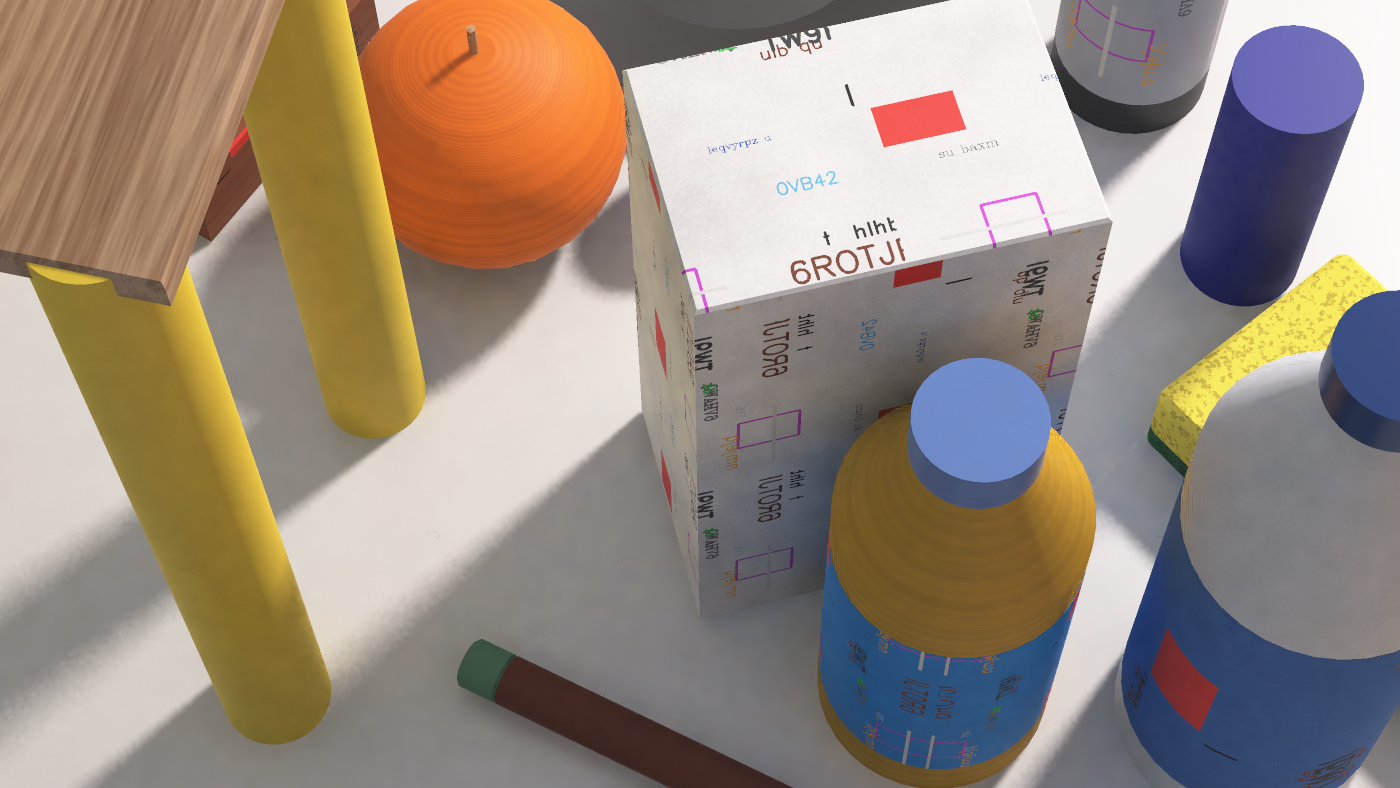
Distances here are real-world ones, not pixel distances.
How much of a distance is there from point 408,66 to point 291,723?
0.576ft

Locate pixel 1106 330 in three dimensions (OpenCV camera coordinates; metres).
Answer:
(0.114, -0.018, 0.750)

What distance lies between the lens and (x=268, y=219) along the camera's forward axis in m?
0.770

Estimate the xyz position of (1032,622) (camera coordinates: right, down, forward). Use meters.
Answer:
(0.075, 0.051, 0.600)

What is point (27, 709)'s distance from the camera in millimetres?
699

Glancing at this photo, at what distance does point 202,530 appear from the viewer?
0.579m

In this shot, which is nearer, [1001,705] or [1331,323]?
[1001,705]

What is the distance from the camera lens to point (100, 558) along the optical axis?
72.0 centimetres

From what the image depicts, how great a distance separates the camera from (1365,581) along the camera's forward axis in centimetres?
55.8

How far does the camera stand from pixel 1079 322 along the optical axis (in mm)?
614

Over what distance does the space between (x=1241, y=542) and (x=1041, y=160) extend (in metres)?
0.093

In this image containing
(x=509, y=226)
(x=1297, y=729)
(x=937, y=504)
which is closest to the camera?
(x=937, y=504)

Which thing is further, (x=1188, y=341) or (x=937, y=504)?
(x=1188, y=341)

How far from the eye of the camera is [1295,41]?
0.689 metres

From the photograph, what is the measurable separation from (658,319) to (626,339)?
0.111m

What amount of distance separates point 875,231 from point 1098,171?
0.218 m

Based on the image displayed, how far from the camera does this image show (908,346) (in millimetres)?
603
